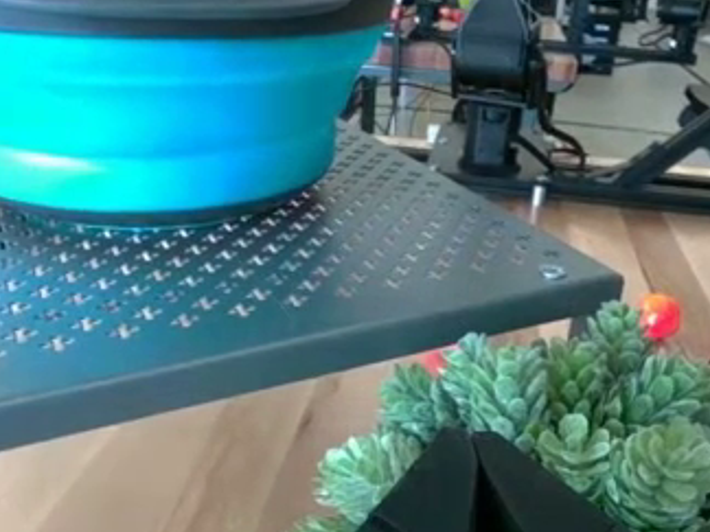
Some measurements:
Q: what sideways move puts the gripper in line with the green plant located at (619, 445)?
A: 0.038 meters to the right.
